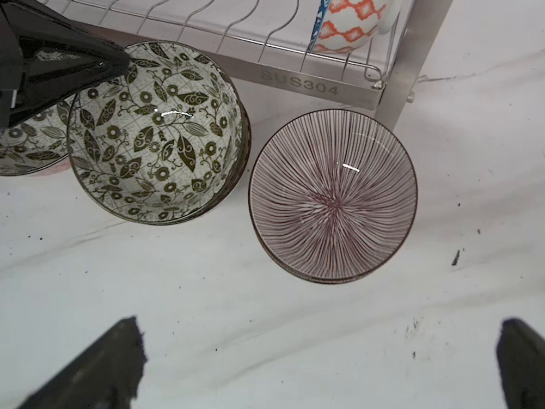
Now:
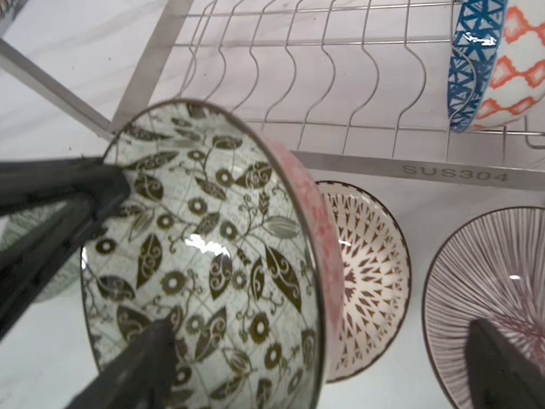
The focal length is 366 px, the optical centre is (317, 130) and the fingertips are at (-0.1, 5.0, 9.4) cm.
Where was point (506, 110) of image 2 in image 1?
[341, 35]
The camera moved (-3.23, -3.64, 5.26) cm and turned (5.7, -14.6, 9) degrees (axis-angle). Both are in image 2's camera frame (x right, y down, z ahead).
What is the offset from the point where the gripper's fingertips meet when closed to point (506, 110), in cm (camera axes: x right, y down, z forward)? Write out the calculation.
Same point in image 1: (341, 35)
Lens distortion: small
With the camera's turn undone = (341, 35) rotated by (-5.7, 14.6, -9) degrees = (423, 60)
Parallax in x = 423 − 506 = -83 px
Pixels from centre = 423 − 317 = 106 px
Depth = (focal length × move right − pixels from centre × move ahead) ÷ parallax = (366 × (-3.23) − 106 × 5.26) ÷ (-83) = (-1182.18 − 557.56) ÷ (-83) = -1739.74 ÷ (-83) = 21.0 cm
Right of the camera = (x − centre x) × depth ÷ focal length = (506 − 317) × 21.0 ÷ 366 = 10.8 cm
Down from the camera = (y − centre y) × depth ÷ focal length = (110 − 130) × 21.0 ÷ 366 = -1.1 cm
Offset = (right, down, depth) − fingertips = (10.8, -1.1, 21.0) − (-0.1, 5.0, 9.4) = (10.9, -6.1, 11.6) cm
If I closed now, would that point be between the fingertips? no
